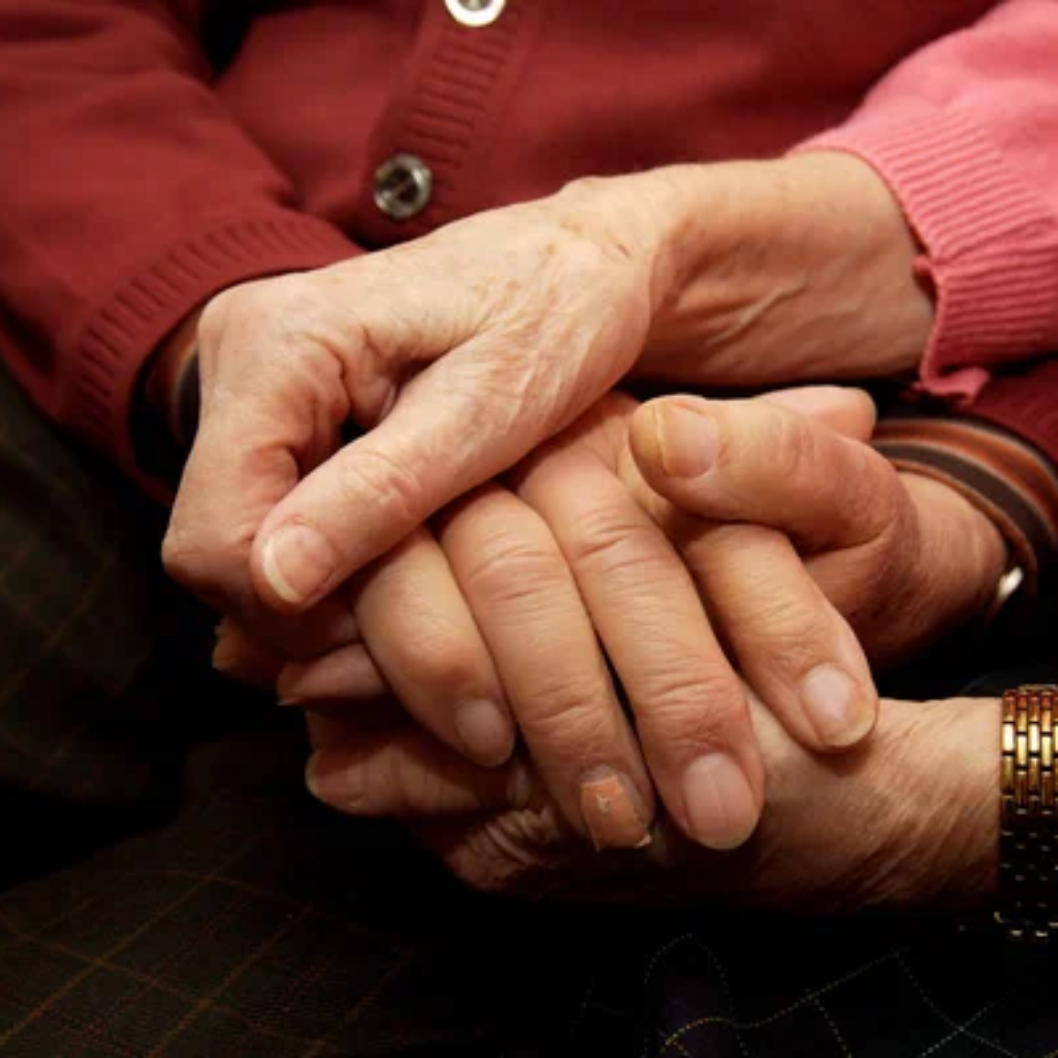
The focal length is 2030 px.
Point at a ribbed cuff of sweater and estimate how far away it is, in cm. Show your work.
Position in the image: (963, 239)
Edges: (908, 112), (1016, 359)
Span in the image = sqrt((1016 - 908)^2 + (359 - 112)^2) = 270 px
True span ≈ 7.4 cm
Distance = focal length * true span / span in the image = 2030 * 7.4 / 270 = 55.6 cm
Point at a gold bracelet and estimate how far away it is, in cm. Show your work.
Position in the image: (1032, 812)
Edges: (1030, 940), (1035, 688)
Span in the image = sqrt((1035 - 1030)^2 + (940 - 688)^2) = 252 px
True span ≈ 5.9 cm
Distance = focal length * true span / span in the image = 2030 * 5.9 / 252 = 47.5 cm
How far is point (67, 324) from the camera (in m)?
0.588
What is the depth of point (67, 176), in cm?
60.1
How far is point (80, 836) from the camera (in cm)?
59.7
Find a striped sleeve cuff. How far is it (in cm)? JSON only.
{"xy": [990, 478], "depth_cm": 56.0}
